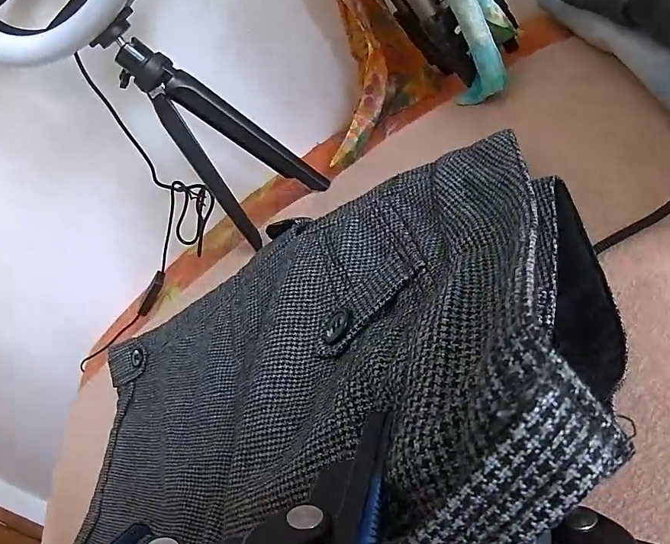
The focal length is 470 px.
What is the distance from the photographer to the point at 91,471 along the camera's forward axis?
17.11 inches

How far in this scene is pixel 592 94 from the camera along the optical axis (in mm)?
239

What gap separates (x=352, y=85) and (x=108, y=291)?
0.435 meters

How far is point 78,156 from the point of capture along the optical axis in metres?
0.471

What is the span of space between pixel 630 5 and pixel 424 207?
161 mm

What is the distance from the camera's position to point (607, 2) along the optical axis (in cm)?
20.7

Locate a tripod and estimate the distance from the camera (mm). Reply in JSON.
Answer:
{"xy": [148, 69], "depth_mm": 323}

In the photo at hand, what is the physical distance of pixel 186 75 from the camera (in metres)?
0.337

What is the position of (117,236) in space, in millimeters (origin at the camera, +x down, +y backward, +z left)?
(-49, -551, 277)

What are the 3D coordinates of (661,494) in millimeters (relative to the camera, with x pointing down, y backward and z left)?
(71, -110, -101)

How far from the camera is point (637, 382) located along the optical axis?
138mm

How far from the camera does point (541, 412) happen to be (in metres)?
0.072

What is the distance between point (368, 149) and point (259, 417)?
0.245 metres

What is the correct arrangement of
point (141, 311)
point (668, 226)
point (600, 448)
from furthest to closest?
1. point (141, 311)
2. point (668, 226)
3. point (600, 448)

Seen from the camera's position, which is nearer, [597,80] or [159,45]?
[597,80]

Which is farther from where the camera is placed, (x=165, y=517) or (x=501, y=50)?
(x=501, y=50)

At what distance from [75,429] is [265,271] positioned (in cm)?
45.4

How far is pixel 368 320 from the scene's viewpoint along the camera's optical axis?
0.214 metres
